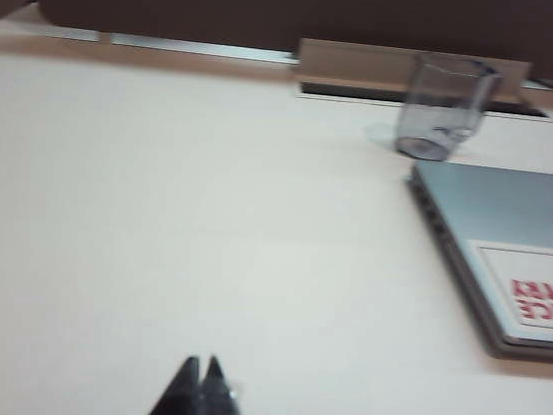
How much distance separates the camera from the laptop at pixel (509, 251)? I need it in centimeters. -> 35.1 centimeters from the camera.
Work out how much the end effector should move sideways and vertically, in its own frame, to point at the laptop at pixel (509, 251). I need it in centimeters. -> Move 20.8 centimeters right and 13.0 centimeters down.
